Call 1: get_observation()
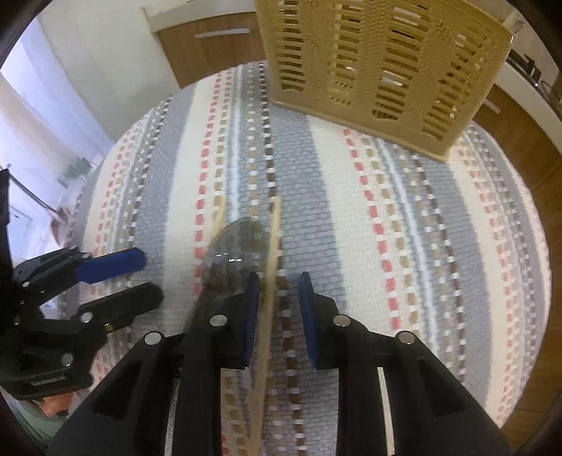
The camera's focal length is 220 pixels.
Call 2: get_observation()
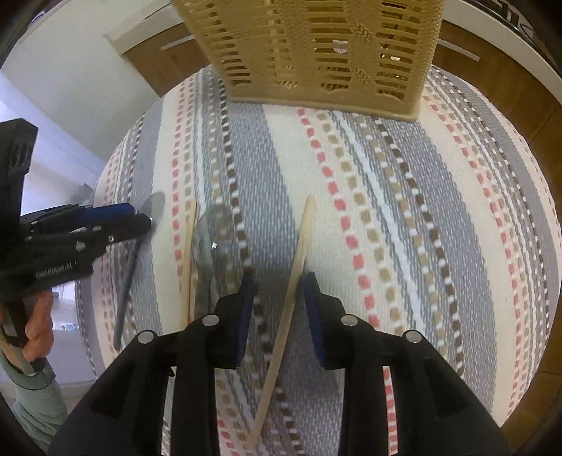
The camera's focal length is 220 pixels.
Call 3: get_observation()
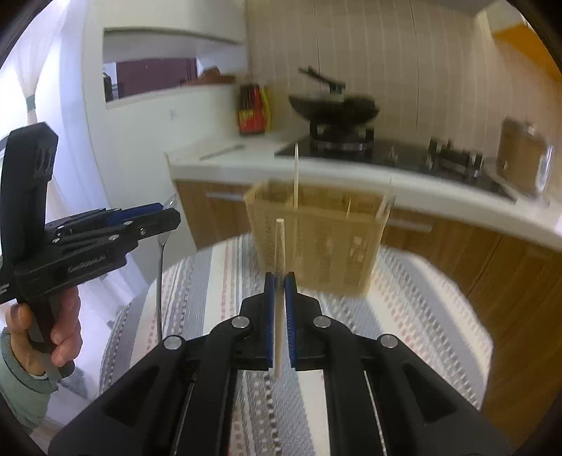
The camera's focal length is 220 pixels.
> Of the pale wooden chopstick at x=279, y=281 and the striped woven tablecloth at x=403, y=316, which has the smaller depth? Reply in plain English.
The pale wooden chopstick is the nearer one.
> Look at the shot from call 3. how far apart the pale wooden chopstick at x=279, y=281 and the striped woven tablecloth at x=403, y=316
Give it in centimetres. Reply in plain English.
They're about 25.5 cm apart.
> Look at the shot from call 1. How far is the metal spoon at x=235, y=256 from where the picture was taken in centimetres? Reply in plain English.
Looks like 14.0 cm.
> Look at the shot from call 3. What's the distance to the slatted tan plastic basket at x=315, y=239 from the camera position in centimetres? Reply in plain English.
That's 26.8 cm.
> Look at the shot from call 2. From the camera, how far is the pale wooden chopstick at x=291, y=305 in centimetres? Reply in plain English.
12.7 cm.
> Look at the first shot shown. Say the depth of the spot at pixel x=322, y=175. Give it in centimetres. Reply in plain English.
About 15.5 cm from the camera.
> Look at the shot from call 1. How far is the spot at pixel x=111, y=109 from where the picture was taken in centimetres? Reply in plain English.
It's about 33.9 cm away.
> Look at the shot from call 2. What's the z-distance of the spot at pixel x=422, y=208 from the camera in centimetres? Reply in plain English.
12.2 cm.
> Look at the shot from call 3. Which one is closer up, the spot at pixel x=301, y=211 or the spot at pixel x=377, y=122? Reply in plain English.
The spot at pixel x=301, y=211 is in front.
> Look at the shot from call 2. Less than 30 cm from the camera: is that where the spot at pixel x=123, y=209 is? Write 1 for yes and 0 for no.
1
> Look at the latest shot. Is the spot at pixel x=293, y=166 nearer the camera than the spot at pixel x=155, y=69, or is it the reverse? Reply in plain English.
Looks like the spot at pixel x=293, y=166.
